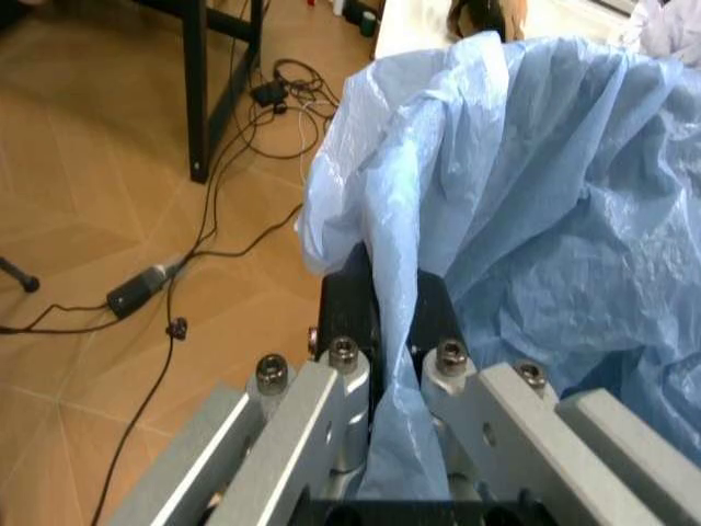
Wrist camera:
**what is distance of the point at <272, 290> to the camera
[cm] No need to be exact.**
That's 110 centimetres.

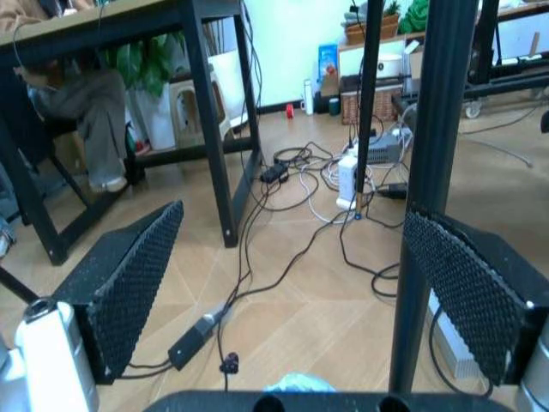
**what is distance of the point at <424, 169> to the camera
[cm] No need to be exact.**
That's 34 centimetres.

